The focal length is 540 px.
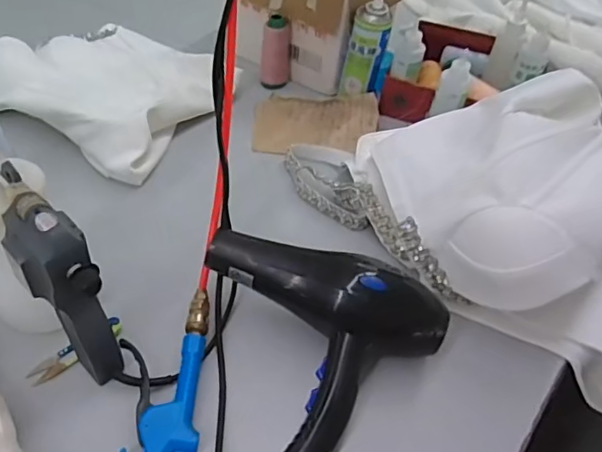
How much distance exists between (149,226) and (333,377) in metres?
0.324

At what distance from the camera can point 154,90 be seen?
0.770 meters

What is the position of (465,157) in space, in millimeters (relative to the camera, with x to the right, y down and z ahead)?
(170, -71, 607)

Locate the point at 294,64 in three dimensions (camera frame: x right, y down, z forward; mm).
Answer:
(-15, -255, 890)

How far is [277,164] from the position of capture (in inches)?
30.17

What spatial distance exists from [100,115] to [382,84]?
0.414m

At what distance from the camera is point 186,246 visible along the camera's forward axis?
26.55 inches

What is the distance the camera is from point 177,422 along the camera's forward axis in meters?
0.475

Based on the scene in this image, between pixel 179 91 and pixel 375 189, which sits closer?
pixel 375 189

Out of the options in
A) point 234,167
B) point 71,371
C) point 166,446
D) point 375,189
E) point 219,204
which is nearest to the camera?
point 166,446

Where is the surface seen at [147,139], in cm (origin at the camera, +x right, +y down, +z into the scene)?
(-20.4, -11.4, 70.5)

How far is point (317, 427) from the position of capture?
0.473 m

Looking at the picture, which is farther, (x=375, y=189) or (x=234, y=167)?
(x=234, y=167)

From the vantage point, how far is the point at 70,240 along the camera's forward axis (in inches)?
15.75

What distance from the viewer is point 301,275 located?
53.0 cm

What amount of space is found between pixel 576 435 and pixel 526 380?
1.022 meters

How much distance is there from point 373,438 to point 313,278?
0.517 feet

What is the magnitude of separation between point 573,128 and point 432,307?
245 millimetres

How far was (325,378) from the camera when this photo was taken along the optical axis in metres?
0.506

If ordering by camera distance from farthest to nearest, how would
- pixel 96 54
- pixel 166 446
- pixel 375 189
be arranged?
pixel 96 54, pixel 375 189, pixel 166 446

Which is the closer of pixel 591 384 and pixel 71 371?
pixel 71 371

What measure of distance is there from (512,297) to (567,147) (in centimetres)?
15.8

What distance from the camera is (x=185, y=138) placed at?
765mm
